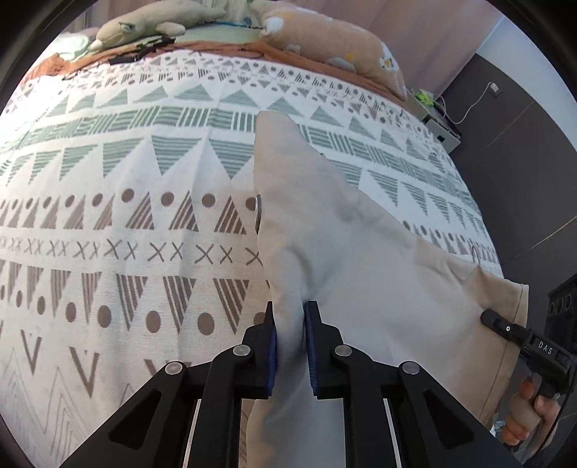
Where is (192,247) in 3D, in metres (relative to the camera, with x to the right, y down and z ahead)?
(-0.094, -0.004, 0.200)

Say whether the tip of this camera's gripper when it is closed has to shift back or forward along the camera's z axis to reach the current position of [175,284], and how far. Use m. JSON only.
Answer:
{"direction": "forward", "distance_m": 0.047}

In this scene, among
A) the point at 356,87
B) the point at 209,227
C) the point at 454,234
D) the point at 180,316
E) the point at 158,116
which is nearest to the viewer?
the point at 180,316

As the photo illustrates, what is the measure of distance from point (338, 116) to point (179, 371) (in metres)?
0.542

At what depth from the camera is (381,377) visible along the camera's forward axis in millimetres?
64

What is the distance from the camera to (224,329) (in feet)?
0.581

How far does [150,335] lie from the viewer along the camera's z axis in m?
0.151

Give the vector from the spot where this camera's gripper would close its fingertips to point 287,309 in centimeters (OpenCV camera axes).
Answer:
(-0.1, -0.5, -2.0)

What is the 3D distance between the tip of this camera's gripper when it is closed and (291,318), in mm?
22

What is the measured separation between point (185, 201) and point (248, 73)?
45.5cm

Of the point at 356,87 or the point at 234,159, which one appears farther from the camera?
the point at 356,87

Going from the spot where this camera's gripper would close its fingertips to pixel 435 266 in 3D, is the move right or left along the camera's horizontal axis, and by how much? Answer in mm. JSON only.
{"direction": "right", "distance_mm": 172}

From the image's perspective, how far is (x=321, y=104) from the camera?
0.448 m

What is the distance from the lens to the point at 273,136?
6.12 inches

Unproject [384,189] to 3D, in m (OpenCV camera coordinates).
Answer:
(0.169, -0.109, 0.359)

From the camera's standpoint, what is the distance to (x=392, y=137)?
48.5 centimetres

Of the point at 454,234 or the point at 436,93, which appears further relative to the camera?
the point at 436,93

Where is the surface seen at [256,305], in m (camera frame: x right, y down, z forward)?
(-0.030, 0.049, 0.197)

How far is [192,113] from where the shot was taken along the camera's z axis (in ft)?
0.969

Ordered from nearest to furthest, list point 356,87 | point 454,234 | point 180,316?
point 180,316, point 454,234, point 356,87

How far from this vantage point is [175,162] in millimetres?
239

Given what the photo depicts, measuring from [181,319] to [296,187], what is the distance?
0.464 feet

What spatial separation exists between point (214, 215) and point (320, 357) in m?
0.191

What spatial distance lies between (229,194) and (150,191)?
0.309ft

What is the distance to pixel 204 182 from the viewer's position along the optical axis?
240 mm

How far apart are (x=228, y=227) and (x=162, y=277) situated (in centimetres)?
8.5
